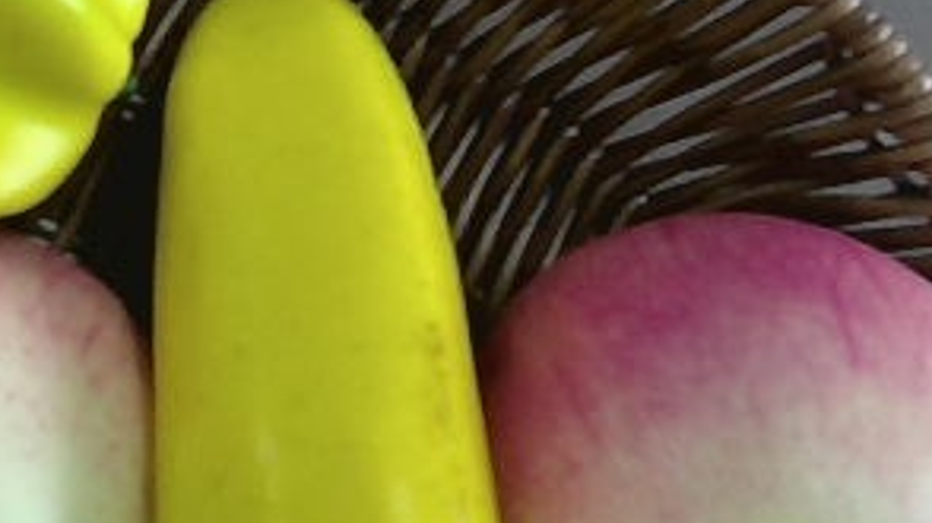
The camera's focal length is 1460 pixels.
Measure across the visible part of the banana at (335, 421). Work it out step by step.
Actual span ≈ 3.7 cm
Edge pixels: (157, 442), (478, 406)
Apparent span = √((478 - 157)² + (442 - 406)²) = 323 px
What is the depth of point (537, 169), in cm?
23.6
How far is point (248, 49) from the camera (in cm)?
18.5
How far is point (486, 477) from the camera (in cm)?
16.9
